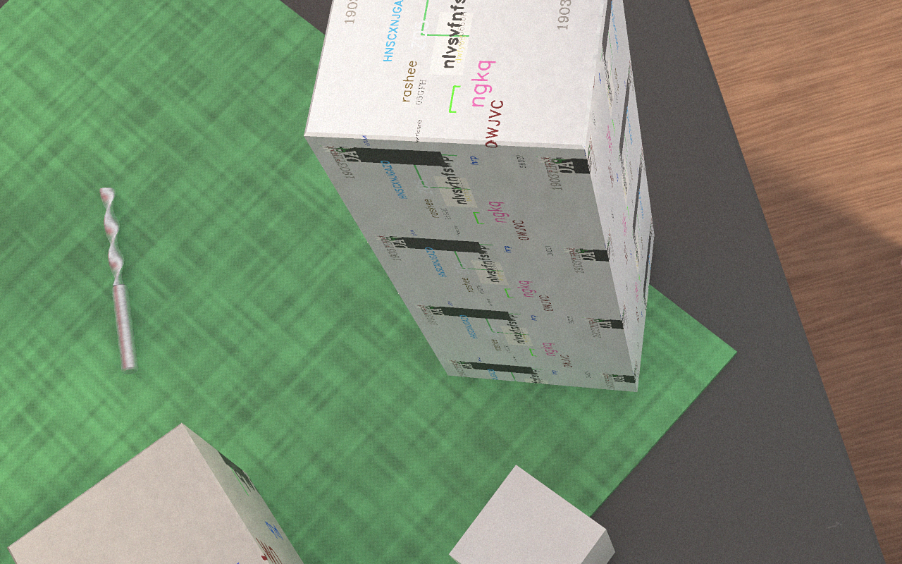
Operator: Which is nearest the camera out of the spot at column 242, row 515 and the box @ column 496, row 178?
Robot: It looks like the box @ column 496, row 178 is nearer.
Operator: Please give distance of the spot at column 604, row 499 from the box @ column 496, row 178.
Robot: Roughly 18.0 cm in a straight line.
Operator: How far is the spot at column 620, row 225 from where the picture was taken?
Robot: I'd say 41.8 cm.
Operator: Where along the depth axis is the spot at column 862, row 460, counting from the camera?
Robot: 126.2 cm or so.
